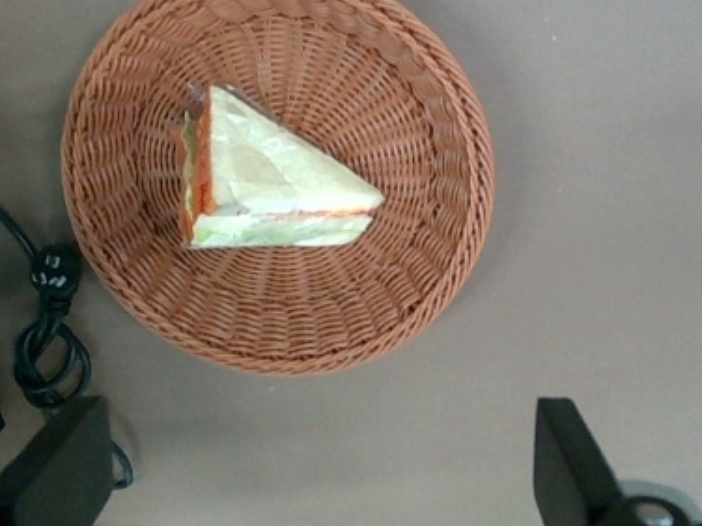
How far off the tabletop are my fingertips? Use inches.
15.0 in
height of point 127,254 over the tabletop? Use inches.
1.5 in
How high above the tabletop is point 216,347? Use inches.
1.9 in
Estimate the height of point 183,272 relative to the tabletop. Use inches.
0.7 in
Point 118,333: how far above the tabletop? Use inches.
0.0 in
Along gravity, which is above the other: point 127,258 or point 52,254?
Point 127,258
